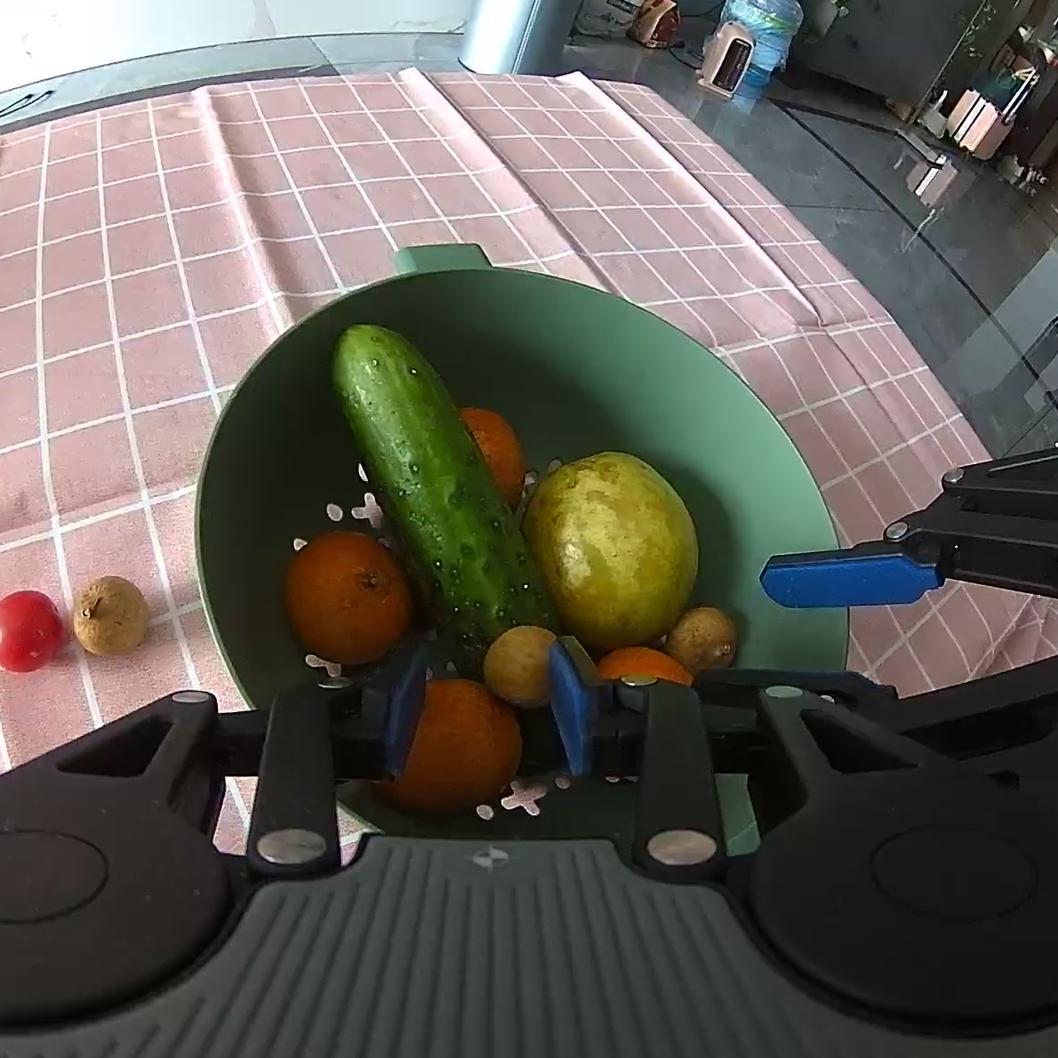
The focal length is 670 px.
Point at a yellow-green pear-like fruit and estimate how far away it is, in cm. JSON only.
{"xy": [609, 546], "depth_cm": 20.4}
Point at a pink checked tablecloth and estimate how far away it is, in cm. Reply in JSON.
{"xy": [42, 346], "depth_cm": 25.0}
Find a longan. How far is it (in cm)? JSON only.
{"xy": [109, 613], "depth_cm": 18.3}
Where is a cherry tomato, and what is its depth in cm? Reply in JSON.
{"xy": [24, 629], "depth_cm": 17.4}
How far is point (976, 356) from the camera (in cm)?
136.2
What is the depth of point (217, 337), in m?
0.275
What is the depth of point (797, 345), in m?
0.376
